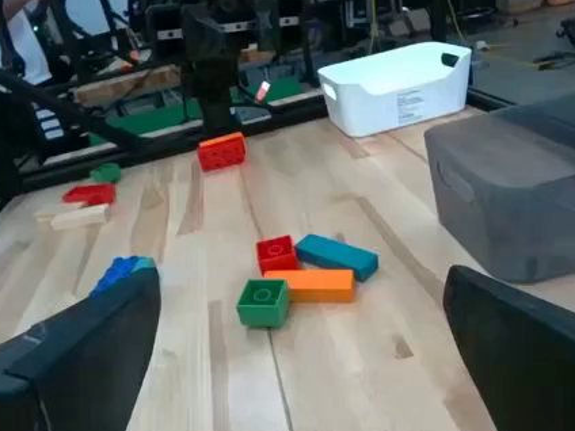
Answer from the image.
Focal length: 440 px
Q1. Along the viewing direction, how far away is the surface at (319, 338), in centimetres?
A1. 30.9 cm

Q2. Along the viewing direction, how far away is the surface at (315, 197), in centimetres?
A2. 49.8 cm

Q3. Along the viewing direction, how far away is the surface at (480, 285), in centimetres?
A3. 9.4 cm

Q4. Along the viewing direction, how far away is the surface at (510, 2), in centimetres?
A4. 345.4 cm

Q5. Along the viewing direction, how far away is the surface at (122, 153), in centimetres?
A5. 72.2 cm

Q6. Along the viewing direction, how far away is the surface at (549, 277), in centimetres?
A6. 31.4 cm

